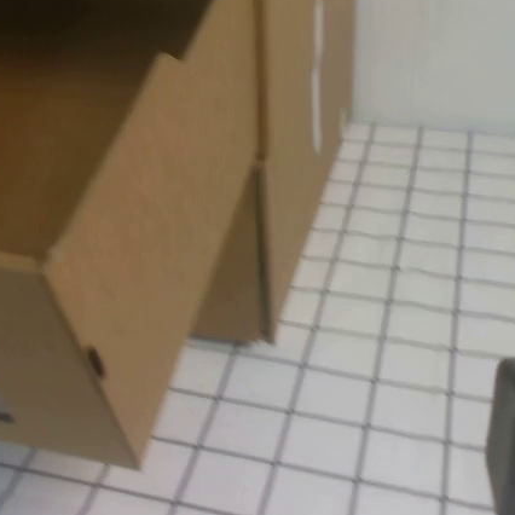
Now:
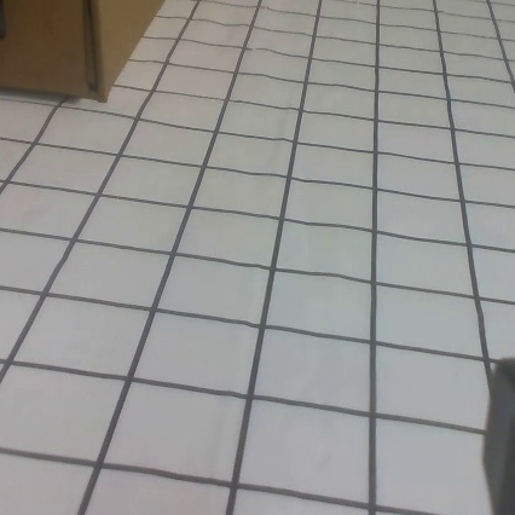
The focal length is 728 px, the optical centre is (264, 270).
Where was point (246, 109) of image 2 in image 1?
[401, 349]
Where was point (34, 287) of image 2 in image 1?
out of view
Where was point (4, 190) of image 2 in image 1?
[198, 459]
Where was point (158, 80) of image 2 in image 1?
[319, 315]
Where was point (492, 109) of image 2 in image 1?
out of view
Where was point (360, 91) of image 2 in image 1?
[510, 321]
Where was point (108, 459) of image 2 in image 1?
out of view
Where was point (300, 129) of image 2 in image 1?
[454, 375]
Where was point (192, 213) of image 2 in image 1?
[360, 487]
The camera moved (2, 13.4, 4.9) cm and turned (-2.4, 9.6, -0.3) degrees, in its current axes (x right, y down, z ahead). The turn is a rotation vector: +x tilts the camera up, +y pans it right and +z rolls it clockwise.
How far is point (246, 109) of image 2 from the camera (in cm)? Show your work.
In image 1: (401, 349)
Lens distortion: small
Corrected for the turn = (401, 349) rotated by (2.4, -9.6, 0.3) degrees = (277, 318)
Shift in y = 318 - 109 = 209 px
Pixels from centre = 318 - 270 = 48 px
Depth = (focal length * move down - pixels from centre * move ahead) / shift = (728 * 13.4 - 48 * 4.9) / 209 = (9755.2 - 235.2) / 209 = 9520 / 209 = 45.6 cm
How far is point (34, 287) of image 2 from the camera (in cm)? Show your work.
In image 1: out of view, so can't triangulate
Depth by eye ≈ 32.2 cm
